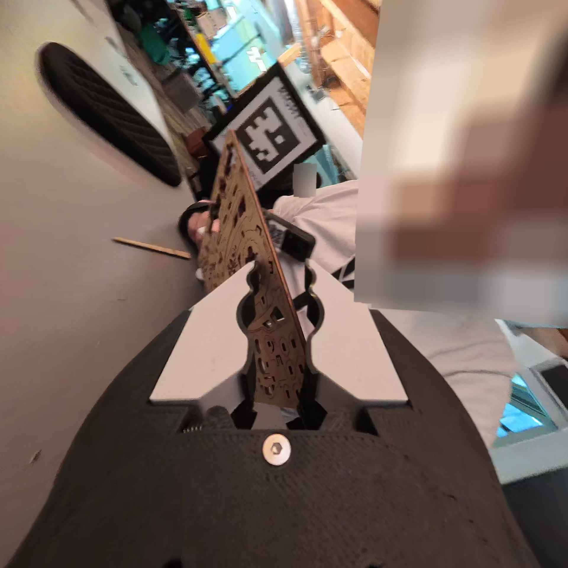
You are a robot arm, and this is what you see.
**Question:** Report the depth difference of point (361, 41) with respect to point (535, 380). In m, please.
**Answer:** around 0.83m

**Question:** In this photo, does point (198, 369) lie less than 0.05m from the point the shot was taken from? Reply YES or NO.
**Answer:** NO

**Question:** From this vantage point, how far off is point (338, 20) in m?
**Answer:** around 4.47m

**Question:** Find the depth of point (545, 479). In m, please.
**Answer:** around 2.05m

